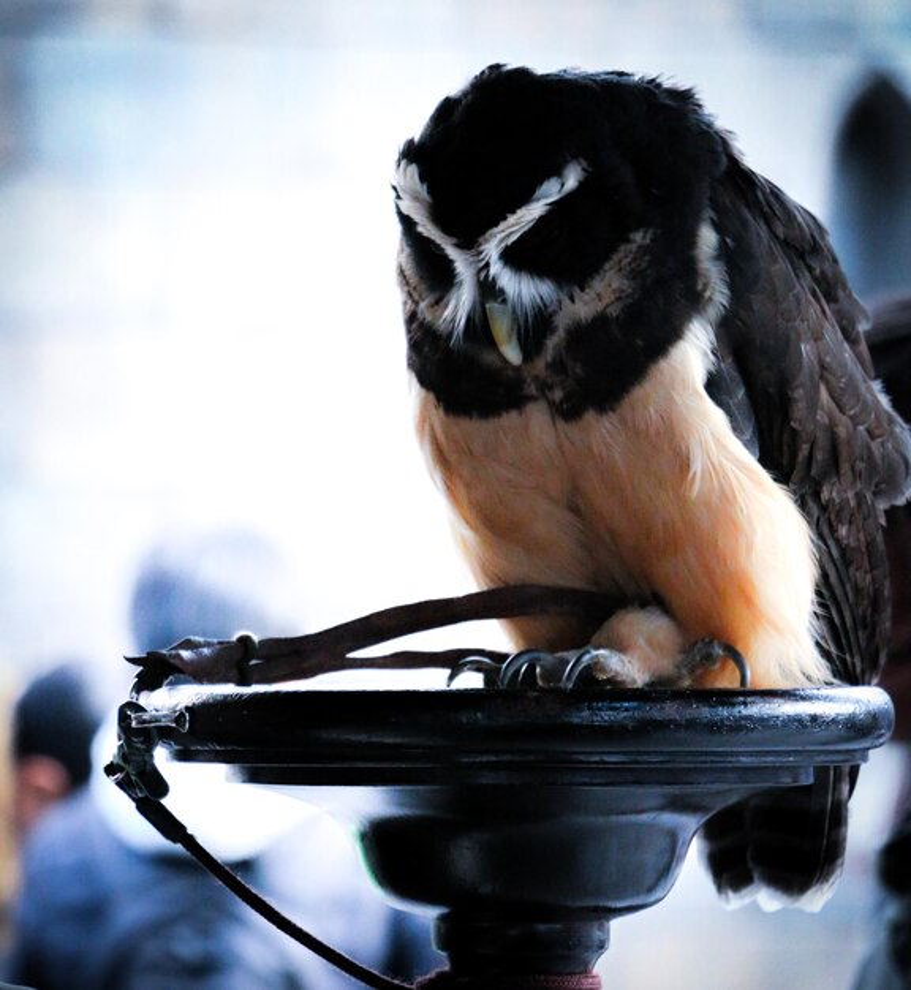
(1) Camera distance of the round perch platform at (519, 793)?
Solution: Around 41.7 in
